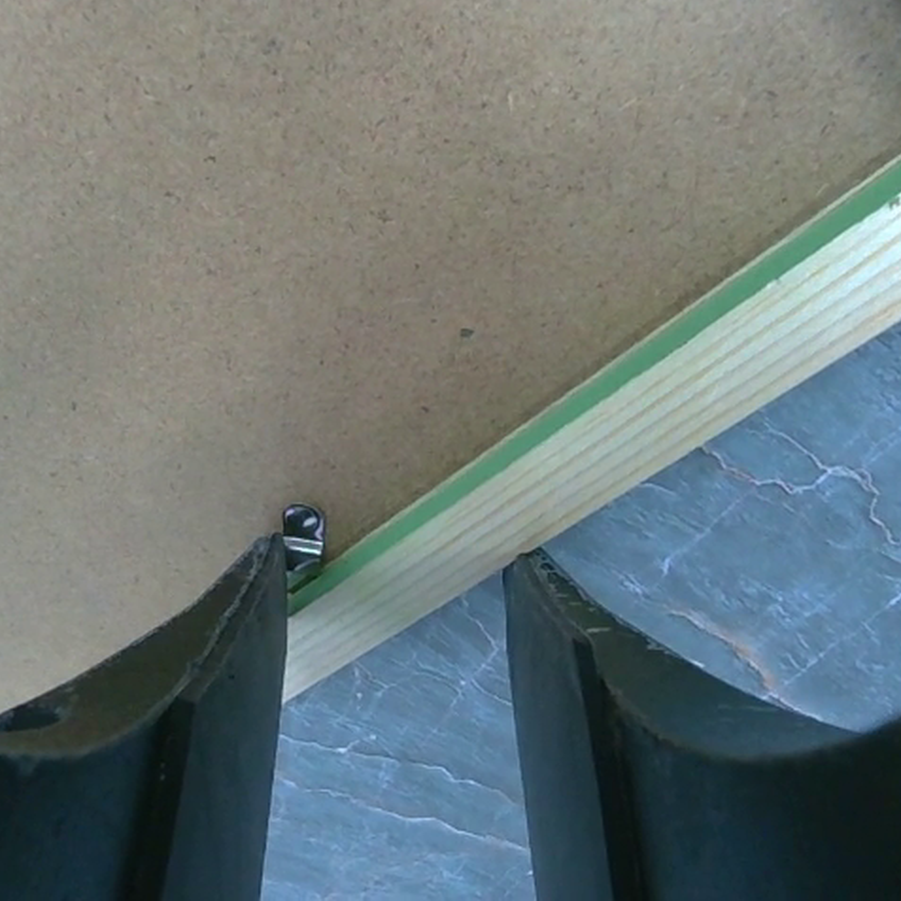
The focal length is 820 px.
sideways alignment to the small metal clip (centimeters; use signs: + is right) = -1.9
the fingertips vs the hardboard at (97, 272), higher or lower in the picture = lower
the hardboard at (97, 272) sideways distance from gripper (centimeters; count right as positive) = -5.0
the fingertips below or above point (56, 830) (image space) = above
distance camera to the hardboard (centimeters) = 13.5
